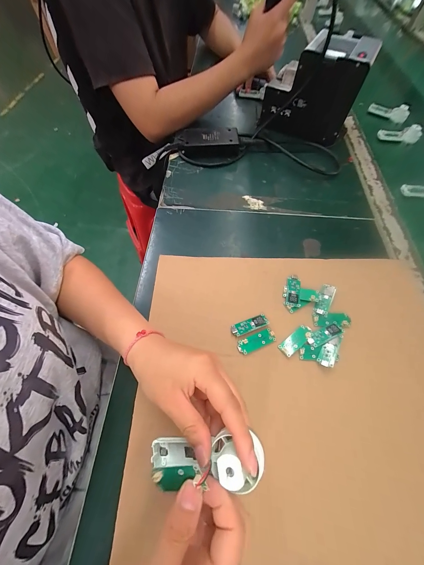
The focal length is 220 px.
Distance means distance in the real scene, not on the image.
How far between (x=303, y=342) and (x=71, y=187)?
6.115 feet

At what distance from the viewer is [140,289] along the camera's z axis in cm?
32.9

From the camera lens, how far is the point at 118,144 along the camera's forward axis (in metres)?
0.639

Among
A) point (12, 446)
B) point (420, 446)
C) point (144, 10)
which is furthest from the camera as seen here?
point (144, 10)

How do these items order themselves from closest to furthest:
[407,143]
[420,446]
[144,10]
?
[420,446]
[144,10]
[407,143]

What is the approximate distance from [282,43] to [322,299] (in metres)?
0.529

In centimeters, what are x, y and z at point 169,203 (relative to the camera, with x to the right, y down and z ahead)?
(-7.9, -14.7, 41.2)

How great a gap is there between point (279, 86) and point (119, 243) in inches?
42.47

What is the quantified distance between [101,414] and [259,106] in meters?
0.752

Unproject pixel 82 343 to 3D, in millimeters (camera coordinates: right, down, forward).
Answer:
(-175, 83, 300)

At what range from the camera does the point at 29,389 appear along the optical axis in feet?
0.583

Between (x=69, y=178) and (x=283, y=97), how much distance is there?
1634 mm

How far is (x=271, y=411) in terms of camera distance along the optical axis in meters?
0.270

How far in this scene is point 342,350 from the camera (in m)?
0.298

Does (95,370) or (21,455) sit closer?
(21,455)

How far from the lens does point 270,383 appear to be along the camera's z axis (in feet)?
0.916

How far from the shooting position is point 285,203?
41.8 cm

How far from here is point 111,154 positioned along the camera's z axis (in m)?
0.693

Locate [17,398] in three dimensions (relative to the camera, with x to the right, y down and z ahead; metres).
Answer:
(-0.149, 0.088, 0.170)

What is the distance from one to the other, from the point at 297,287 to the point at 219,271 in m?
0.119

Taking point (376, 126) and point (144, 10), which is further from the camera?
point (376, 126)

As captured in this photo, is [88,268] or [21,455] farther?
[88,268]

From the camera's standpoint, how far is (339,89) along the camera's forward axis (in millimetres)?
425
